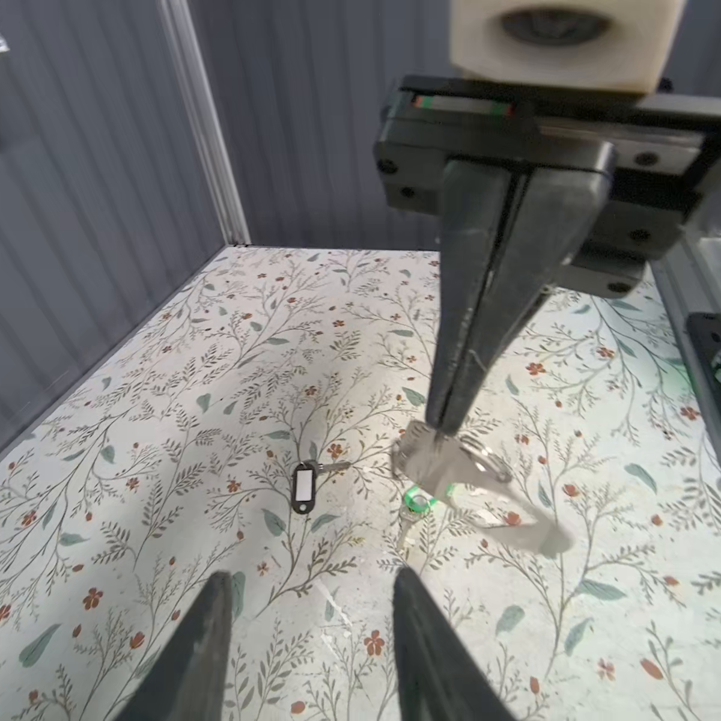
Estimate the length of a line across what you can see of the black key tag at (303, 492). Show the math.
Real span ≈ 4.7 cm
Edge pixels: (303, 514), (305, 461)
Span in pixels = sqrt((305 - 303)^2 + (514 - 461)^2) = 53 px
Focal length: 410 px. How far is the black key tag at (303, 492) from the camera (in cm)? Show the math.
Distance from the camera = focal length * real span / span in pixels = 410 * 4.7 / 53 = 36.4 cm
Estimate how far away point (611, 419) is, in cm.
38.3
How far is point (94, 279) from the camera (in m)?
0.621
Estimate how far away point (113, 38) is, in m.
0.599
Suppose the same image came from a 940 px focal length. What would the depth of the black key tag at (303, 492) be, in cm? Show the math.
Distance from the camera = focal length * real span / span in pixels = 940 * 4.7 / 53 = 83.4 cm
